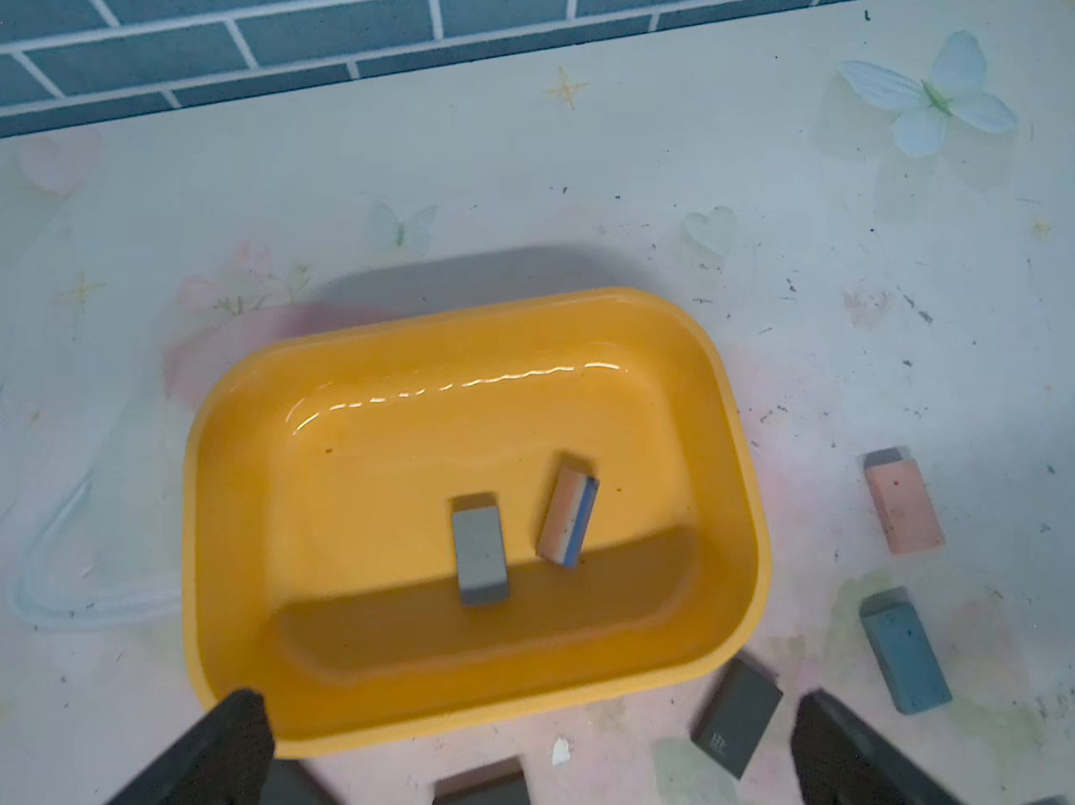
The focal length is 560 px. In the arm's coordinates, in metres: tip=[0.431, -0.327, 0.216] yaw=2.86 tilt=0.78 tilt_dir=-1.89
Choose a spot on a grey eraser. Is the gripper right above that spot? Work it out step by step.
Grey eraser: at (479, 547)
Where the gripper would land: (523, 601)
Gap right in the image ≈ -0.022 m
Gap up in the image ≈ 0.024 m
Image right, in the arm's axes = (cos(yaw), sin(yaw)) = (cos(2.86), sin(2.86)) = (-0.961, 0.278)
Image up, in the arm's axes = (-sin(yaw), cos(yaw)) = (-0.278, -0.961)
Move = gap right × image right + gap up × image up = -0.022 × (-0.961, 0.278) + 0.024 × (-0.278, -0.961) = (0.014, -0.029) m
New position = tip + move = (0.431, -0.327) + (0.014, -0.029) = (0.445, -0.356) m
Distance to move = √(0.014² + (-0.029)²) = 0.032 m
Lined up (within 0.02 m)? 0.032 ≥ 0.02, so no
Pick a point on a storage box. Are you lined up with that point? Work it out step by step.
Storage box: at (377, 449)
Where the gripper would land: (523, 601)
Gap right in the image ≈ -0.078 m
Gap up in the image ≈ 0.072 m
Image right, in the arm's axes = (cos(yaw), sin(yaw)) = (cos(2.86), sin(2.86)) = (-0.961, 0.278)
Image up, in the arm's axes = (-sin(yaw), cos(yaw)) = (-0.278, -0.961)
Move = gap right × image right + gap up × image up = -0.078 × (-0.961, 0.278) + 0.072 × (-0.278, -0.961) = (0.055, -0.091) m
New position = tip + move = (0.431, -0.327) + (0.055, -0.091) = (0.486, -0.418) m
Distance to move = √(0.055² + (-0.091)²) = 0.106 m
Lined up (within 0.02 m)? 0.106 ≥ 0.02, so no
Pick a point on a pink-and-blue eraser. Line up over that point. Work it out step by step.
Pink-and-blue eraser: at (568, 512)
Where the gripper would land: (523, 601)
Gap right in the image ≈ 0.023 m
Gap up in the image ≈ 0.040 m
Image right, in the arm's axes = (cos(yaw), sin(yaw)) = (cos(2.86), sin(2.86)) = (-0.961, 0.278)
Image up, in the arm's axes = (-sin(yaw), cos(yaw)) = (-0.278, -0.961)
Move = gap right × image right + gap up × image up = 0.023 × (-0.961, 0.278) + 0.040 × (-0.278, -0.961) = (-0.033, -0.032) m
New position = tip + move = (0.431, -0.327) + (-0.033, -0.032) = (0.398, -0.359) m
Distance to move = √((-0.033)² + (-0.032)²) = 0.046 m
Lined up already (within 0.02 m)? 0.046 ≥ 0.02, so no
